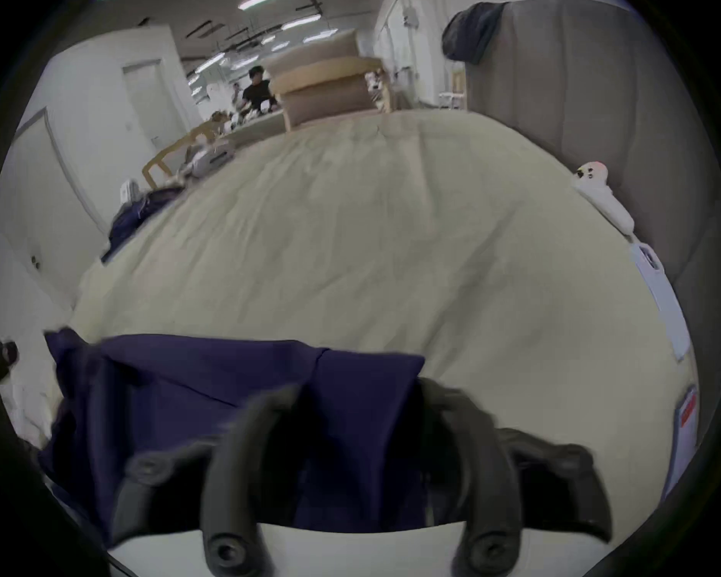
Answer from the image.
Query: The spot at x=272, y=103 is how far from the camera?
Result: Approximately 190.6 cm
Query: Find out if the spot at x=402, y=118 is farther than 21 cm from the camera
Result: Yes
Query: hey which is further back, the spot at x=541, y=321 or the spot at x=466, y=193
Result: The spot at x=466, y=193
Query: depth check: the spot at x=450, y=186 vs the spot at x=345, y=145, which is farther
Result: The spot at x=345, y=145
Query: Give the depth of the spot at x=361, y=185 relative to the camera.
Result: Approximately 24.1 cm
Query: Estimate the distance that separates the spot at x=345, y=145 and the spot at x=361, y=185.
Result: Approximately 19.2 cm
